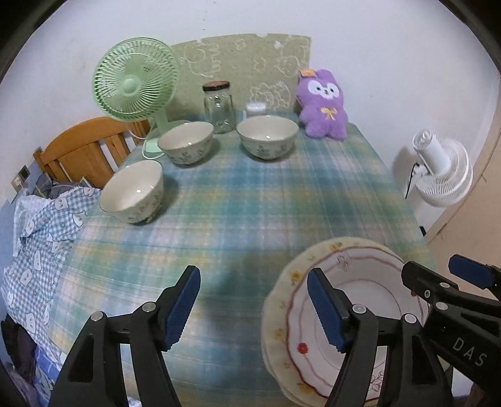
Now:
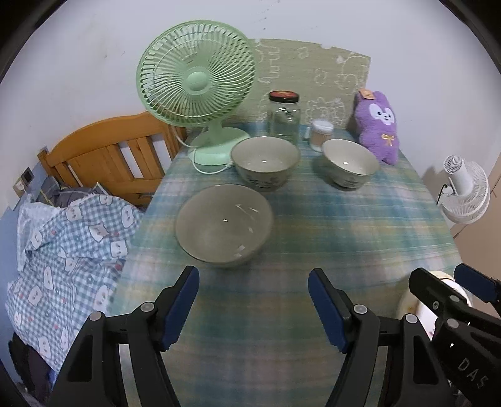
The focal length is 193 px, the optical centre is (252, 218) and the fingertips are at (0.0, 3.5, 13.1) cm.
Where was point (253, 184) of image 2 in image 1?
[174, 161]
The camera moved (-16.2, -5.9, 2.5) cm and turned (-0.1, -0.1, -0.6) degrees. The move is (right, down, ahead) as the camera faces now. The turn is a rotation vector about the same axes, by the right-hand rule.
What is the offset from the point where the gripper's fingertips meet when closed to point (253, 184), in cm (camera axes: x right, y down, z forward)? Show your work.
In image 1: (174, 161)
Lens distortion: too large to triangulate
Depth ~ 34.4 cm
Right of the camera = (x - centre x) * depth / focal length = (253 - 252) * 34.4 / 193 = 0.2 cm
Down from the camera = (y - centre y) * depth / focal length = (184 - 218) * 34.4 / 193 = -6.1 cm
From the fingertips = (right, down, depth) - fingertips = (0.2, -6.1, 34.4) - (0.0, 3.5, 13.1) = (0.2, -9.6, 21.3) cm
Is that point where the fingertips would close? no
